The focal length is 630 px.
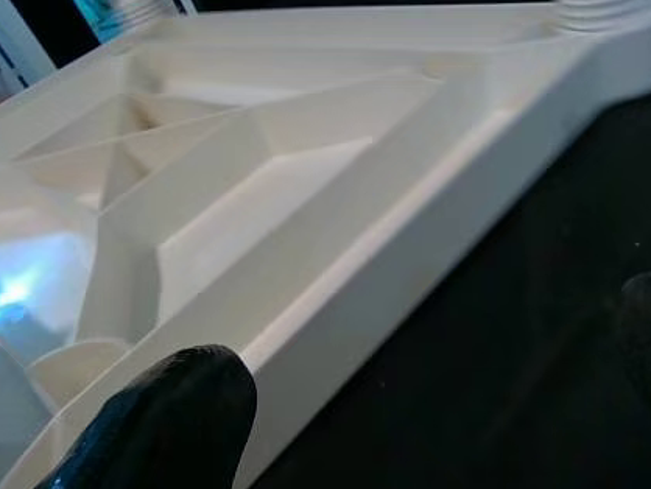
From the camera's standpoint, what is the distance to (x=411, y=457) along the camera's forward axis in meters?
0.185

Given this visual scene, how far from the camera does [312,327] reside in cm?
19.4

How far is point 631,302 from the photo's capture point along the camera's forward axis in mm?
94

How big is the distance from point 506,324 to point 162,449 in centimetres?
16.0

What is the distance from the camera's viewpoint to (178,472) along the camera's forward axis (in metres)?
0.076

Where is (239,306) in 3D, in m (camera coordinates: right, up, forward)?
(-0.025, -0.018, 0.188)

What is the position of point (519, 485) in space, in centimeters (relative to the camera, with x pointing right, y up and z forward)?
(5.3, -6.6, 16.7)

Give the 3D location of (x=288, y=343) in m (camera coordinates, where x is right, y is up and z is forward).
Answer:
(-0.011, -0.029, 0.188)

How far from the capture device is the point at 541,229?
242mm

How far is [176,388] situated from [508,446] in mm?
126

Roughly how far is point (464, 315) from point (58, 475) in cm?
17.0

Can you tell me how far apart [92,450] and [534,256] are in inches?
7.59

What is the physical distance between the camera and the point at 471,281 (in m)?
0.233

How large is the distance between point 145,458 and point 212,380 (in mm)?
21

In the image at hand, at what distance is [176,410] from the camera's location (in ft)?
0.261

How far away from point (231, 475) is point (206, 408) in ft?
0.043

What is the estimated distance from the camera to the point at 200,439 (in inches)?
3.26

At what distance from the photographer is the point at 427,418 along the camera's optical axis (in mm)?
194
